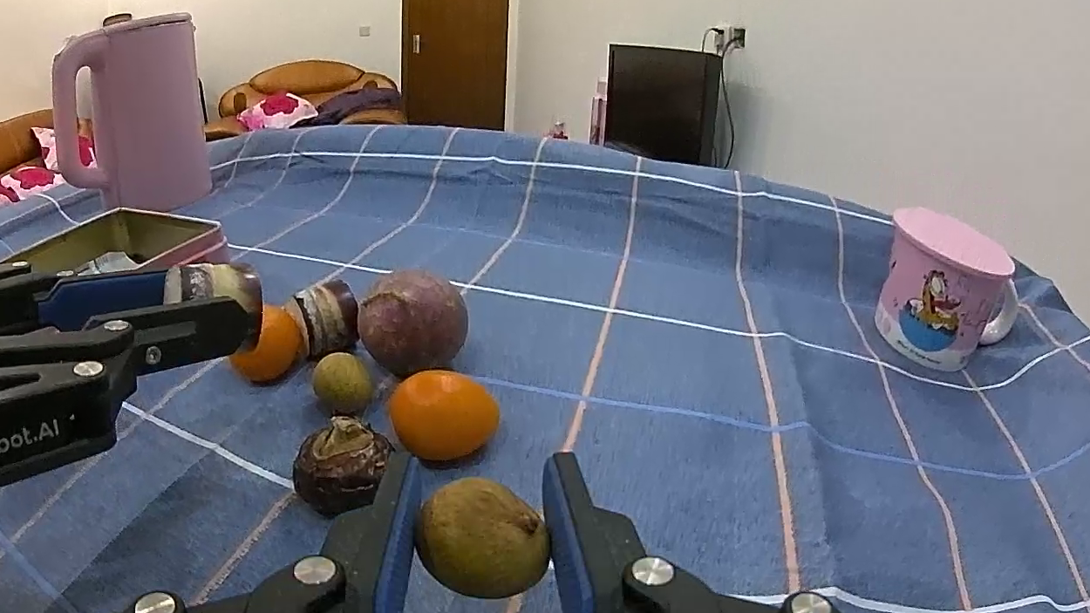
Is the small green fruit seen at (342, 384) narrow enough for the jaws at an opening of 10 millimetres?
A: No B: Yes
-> A
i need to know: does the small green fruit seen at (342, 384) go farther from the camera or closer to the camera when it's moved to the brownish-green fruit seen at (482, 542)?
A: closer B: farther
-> A
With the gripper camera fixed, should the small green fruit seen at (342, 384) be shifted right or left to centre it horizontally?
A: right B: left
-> A
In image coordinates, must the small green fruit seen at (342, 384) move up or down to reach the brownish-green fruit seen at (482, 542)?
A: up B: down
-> B
